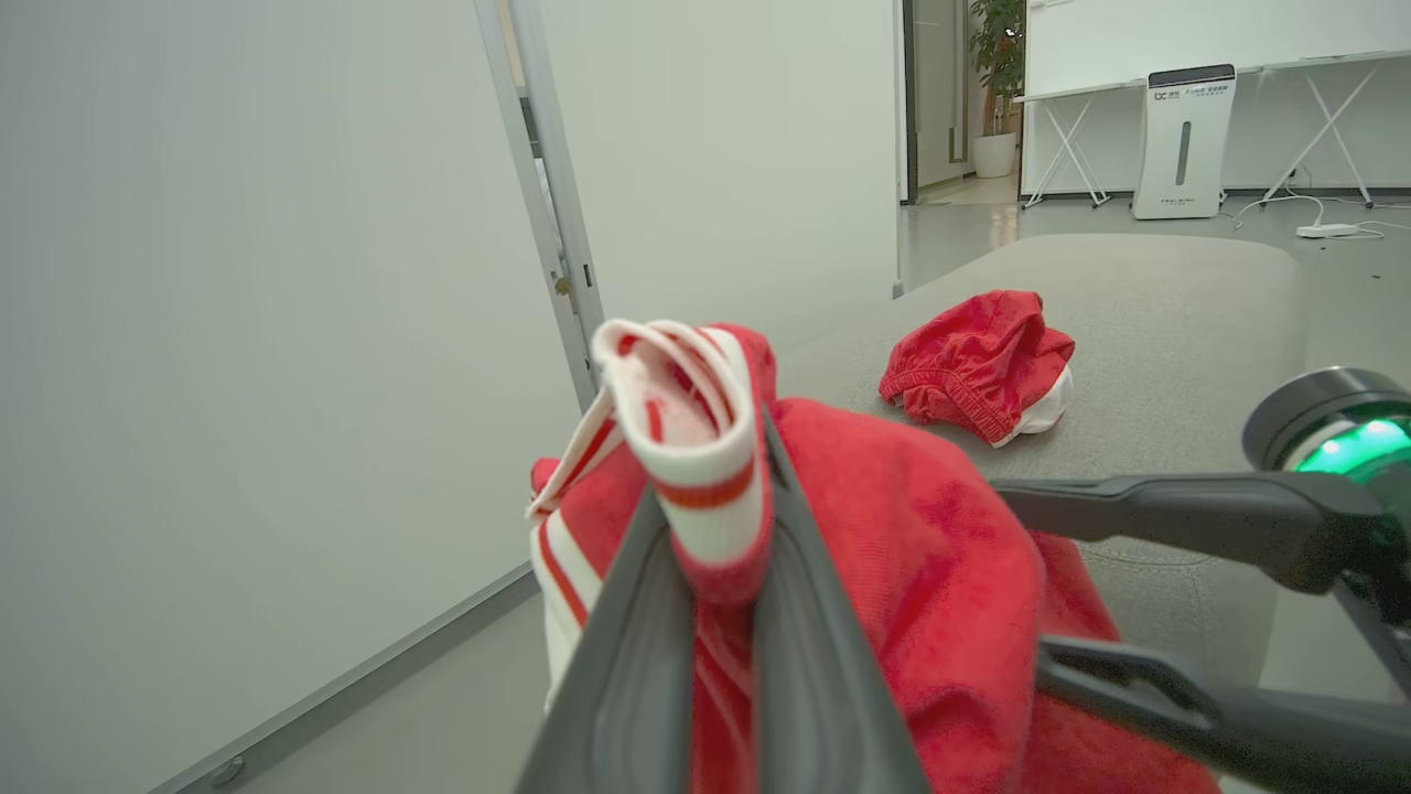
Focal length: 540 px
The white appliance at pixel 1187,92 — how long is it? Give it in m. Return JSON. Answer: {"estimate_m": 0.69}
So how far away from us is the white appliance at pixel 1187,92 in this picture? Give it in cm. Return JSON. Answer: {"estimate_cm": 243}
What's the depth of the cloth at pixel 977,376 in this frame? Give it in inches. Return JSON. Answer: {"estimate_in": 18}
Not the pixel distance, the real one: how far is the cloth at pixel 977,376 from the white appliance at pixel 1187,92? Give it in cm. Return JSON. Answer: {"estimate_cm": 315}
